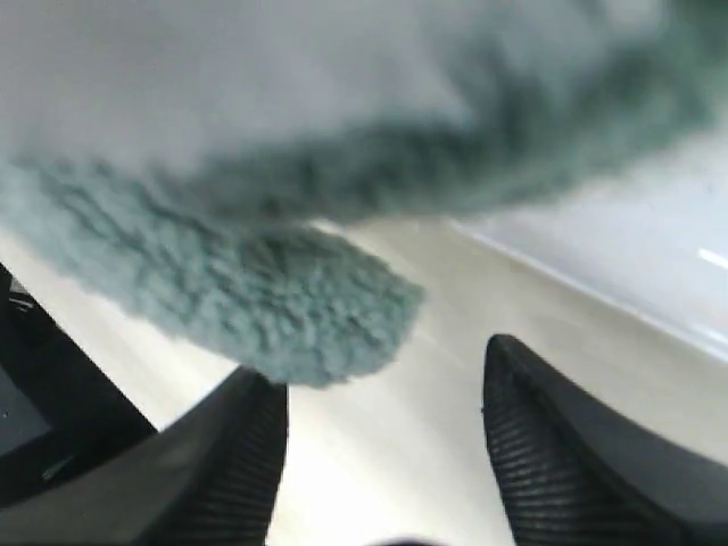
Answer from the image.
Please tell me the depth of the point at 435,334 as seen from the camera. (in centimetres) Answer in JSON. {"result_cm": 17}
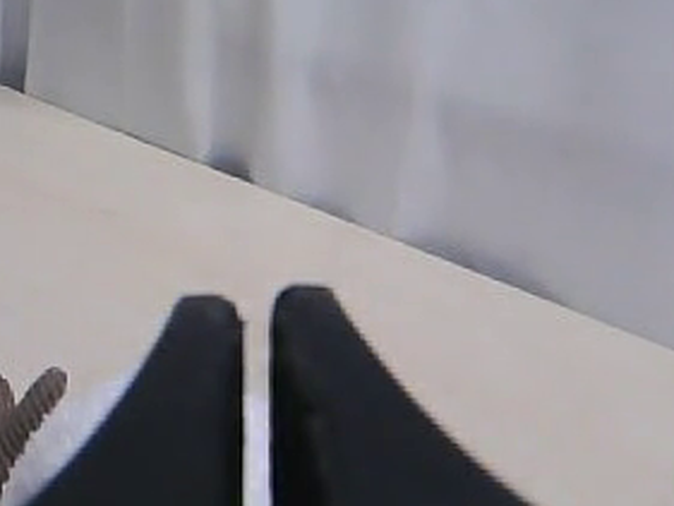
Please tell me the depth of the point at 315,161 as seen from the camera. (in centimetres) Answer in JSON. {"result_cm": 89}
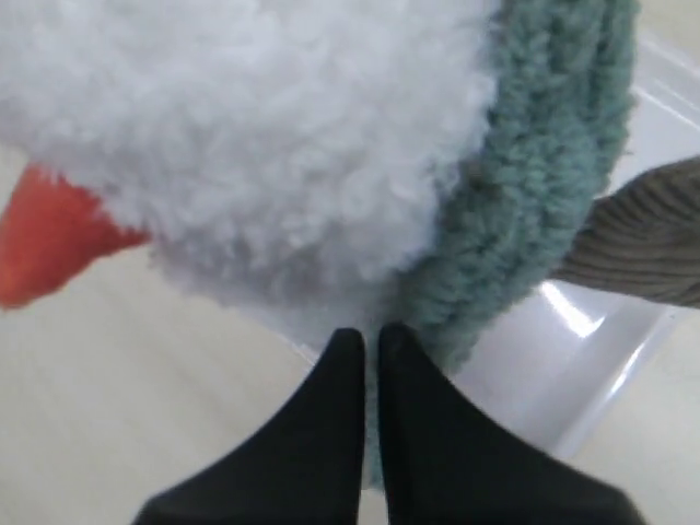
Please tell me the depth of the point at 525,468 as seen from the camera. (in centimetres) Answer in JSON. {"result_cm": 6}
